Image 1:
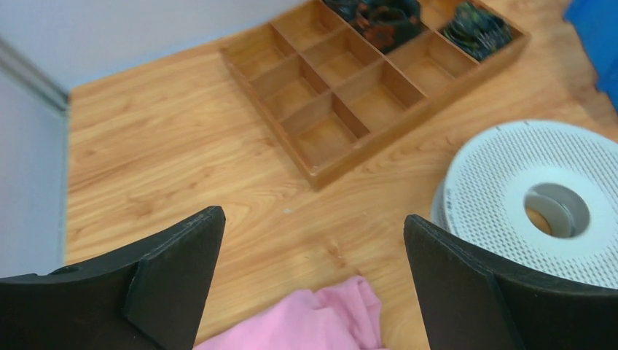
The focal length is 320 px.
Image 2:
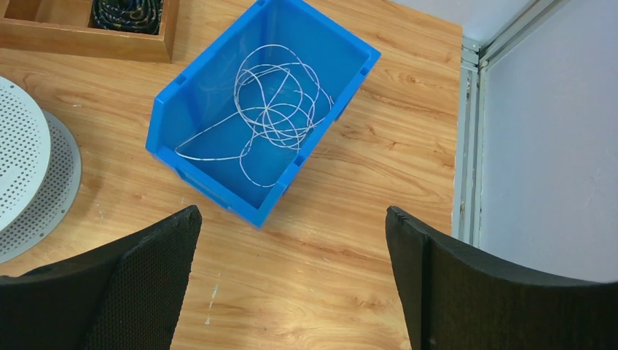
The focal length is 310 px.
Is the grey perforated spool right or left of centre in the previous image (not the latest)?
Right.
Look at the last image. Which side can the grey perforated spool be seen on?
Left.
